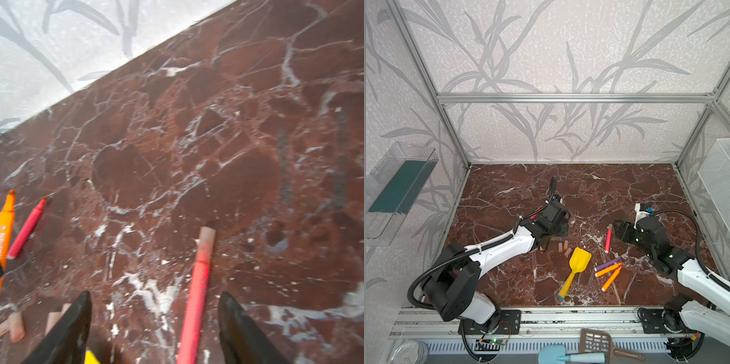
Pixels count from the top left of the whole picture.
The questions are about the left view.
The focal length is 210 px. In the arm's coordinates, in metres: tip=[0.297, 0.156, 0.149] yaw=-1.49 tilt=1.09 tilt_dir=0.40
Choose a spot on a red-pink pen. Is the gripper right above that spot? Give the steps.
Red-pink pen: pixel (197, 293)
Going straight down, the gripper lands at: (224, 305)
Gap right in the picture ≈ -0.021 m
Gap up in the picture ≈ 0.011 m
Picture right, in the arm's axes = (cos(yaw), sin(yaw)) = (cos(-1.49), sin(-1.49)) = (0.081, -0.997)
Picture up, in the arm's axes = (-sin(yaw), cos(yaw)) = (0.997, 0.081)
Move = gap right × picture right + gap up × picture up = -0.021 × (0.081, -0.997) + 0.011 × (0.997, 0.081) = (0.009, 0.022) m
New position = tip + move = (0.297, 0.156) + (0.009, 0.022) = (0.306, 0.178) m
Distance to move = √(0.009² + 0.022²) = 0.024 m
Lined up (within 0.02 m)? 0.024 ≥ 0.02, so no
